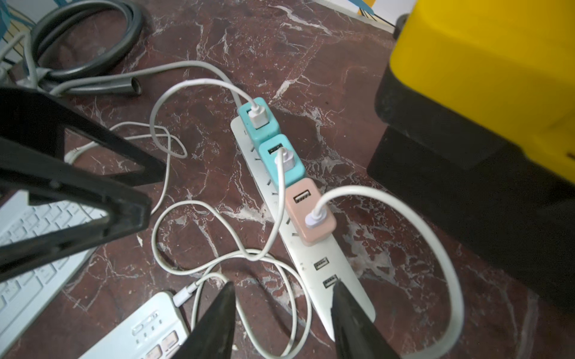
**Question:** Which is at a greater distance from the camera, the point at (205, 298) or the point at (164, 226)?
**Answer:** The point at (164, 226) is more distant.

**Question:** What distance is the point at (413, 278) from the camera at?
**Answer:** That's 17.9 cm.

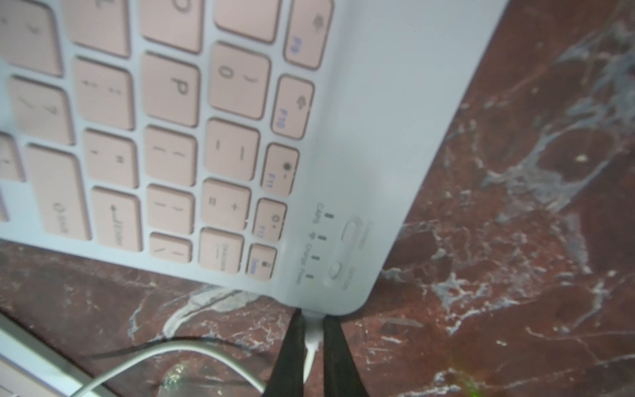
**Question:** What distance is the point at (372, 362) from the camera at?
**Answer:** That's 11.0 cm.

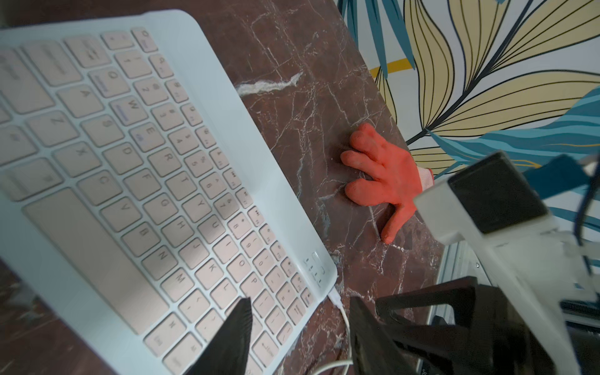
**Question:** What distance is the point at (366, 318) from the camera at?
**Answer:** That's 7.8 cm.

